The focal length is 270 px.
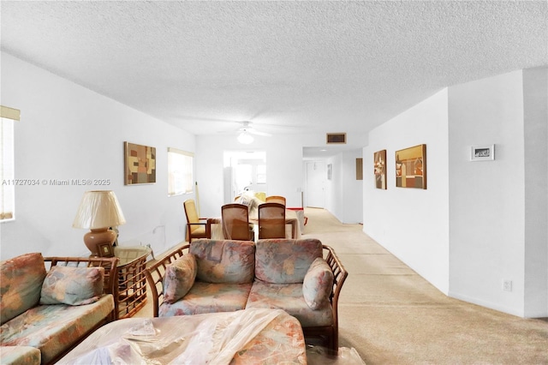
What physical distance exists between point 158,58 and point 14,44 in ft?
3.39

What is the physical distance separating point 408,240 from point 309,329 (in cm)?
286

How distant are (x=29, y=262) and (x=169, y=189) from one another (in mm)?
3446

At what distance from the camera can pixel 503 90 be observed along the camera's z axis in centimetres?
280

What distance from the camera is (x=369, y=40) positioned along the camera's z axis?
2090mm

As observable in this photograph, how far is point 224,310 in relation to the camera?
2.03 m

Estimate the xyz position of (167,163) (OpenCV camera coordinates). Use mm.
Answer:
(-2064, -373, 5223)

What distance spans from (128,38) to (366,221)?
5946mm

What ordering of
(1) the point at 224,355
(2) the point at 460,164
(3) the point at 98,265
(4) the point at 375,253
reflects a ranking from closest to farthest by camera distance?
(1) the point at 224,355 → (3) the point at 98,265 → (2) the point at 460,164 → (4) the point at 375,253

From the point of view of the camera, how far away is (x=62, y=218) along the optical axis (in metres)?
2.74

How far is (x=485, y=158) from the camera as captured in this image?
2.88 m

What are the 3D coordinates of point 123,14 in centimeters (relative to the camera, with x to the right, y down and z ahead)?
(-96, -108, 172)

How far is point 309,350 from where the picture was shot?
1.95 meters

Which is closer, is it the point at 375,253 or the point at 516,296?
the point at 516,296

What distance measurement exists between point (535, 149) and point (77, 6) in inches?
157

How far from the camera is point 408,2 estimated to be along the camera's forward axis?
5.39ft

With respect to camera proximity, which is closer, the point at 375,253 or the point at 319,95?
the point at 319,95

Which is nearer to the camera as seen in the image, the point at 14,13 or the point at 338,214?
the point at 14,13

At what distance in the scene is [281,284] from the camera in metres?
2.41

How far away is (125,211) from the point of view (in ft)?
12.6

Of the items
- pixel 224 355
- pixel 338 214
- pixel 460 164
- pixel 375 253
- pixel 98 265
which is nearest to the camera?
pixel 224 355

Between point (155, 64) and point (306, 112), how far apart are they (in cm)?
253

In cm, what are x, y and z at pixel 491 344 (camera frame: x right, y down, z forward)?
(179, 134, 223)
